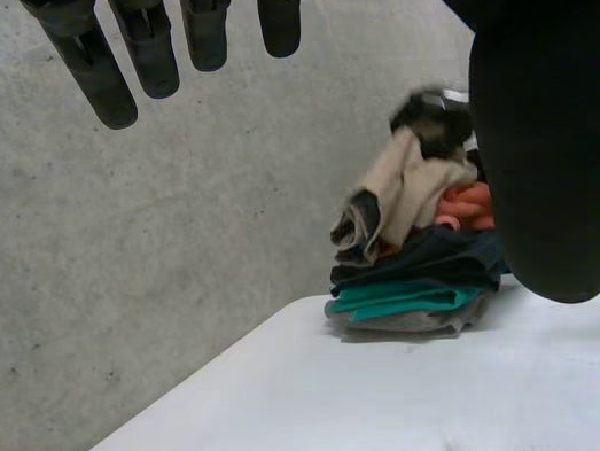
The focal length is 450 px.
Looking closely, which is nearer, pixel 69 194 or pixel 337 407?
pixel 337 407

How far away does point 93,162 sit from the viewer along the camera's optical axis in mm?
714

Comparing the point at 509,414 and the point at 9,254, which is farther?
the point at 9,254

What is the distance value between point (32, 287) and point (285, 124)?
672mm

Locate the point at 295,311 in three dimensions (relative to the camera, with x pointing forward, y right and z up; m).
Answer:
(0.917, -0.010, -0.175)

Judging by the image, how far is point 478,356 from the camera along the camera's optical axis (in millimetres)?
516

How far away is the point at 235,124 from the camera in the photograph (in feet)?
3.180

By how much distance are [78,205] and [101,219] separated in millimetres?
40

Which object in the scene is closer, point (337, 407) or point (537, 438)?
point (537, 438)

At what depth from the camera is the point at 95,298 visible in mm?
680

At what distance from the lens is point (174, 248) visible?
801 mm

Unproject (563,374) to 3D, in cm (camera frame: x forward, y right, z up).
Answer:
(43.3, 25.5, -14.4)

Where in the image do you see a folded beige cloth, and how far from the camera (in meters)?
(398, 192), 0.585 meters

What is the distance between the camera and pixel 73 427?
2.045 ft

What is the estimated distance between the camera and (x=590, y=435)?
1.158 feet

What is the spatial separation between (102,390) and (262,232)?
0.443m

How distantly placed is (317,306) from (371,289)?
27.7 centimetres

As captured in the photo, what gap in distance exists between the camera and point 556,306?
561 mm
